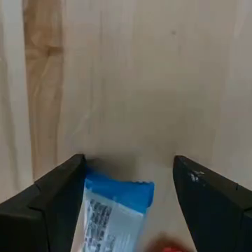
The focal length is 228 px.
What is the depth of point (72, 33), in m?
0.09
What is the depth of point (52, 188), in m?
0.07
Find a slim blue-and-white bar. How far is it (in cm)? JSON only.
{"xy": [113, 213], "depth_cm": 9.9}
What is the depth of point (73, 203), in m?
0.09
